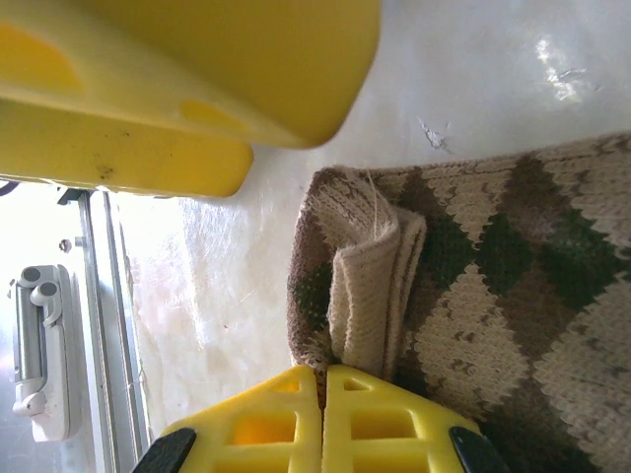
Question: Is it the spot at pixel [140, 324] or the spot at pixel [353, 170] that's closer to the camera? Tell me briefly.
Answer: Closer: the spot at pixel [353, 170]

Question: Judging from the image, how far is the spot at pixel [540, 33] from the spot at pixel [395, 289]? Tell me briefly.
Answer: approx 2.5 inches

Question: If I'm looking through this camera, how far away is the spot at pixel [540, 33]? Answer in a sentence.
Answer: It's roughly 3.2 inches from the lens.

Question: Depth reading at the spot at pixel [288, 368]? Tell me briefly.
Answer: Looks like 5.0 inches.

Question: Could you estimate how far the spot at pixel [395, 289] is from the camera? Tell me briefly.
Answer: Around 3.3 inches.

